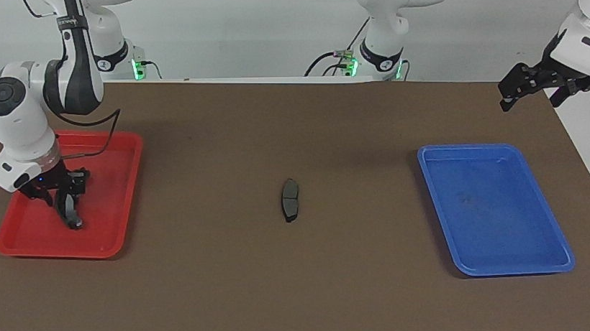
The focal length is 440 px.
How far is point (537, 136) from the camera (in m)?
1.153
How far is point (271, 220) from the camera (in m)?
0.992
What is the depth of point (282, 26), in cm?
184.2
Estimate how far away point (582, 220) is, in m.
1.011
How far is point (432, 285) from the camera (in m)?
0.906
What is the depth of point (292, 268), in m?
0.926
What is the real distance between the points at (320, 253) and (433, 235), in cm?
25.6
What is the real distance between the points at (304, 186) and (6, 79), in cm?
65.0
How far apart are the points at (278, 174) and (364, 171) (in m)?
0.209
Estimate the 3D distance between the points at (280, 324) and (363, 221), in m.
0.302
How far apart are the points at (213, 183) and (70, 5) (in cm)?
48.2
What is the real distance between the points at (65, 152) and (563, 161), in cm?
124.2
